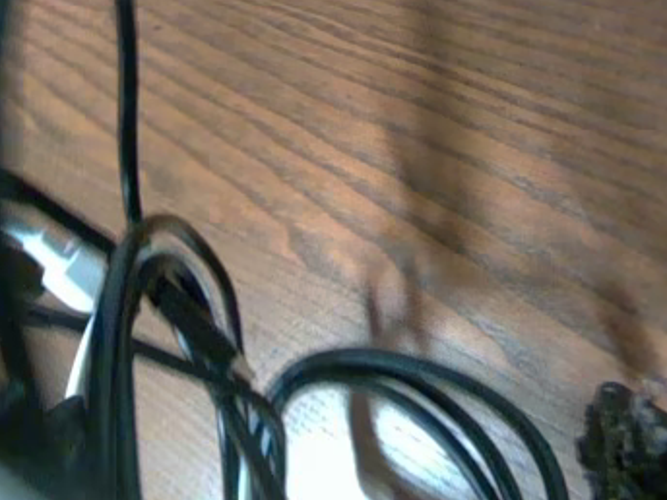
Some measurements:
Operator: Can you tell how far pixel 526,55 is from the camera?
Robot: approximately 21.8 centimeters
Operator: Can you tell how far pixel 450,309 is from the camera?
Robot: approximately 22.3 centimeters
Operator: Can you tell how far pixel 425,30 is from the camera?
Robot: approximately 23.6 centimeters
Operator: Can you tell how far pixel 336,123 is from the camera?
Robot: approximately 24.9 centimeters
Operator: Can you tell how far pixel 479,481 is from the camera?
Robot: approximately 21.3 centimeters
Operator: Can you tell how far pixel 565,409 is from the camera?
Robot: approximately 20.4 centimeters
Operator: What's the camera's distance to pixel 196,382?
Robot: approximately 26.9 centimeters
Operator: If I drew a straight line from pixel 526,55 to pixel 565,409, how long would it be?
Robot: approximately 12.1 centimeters
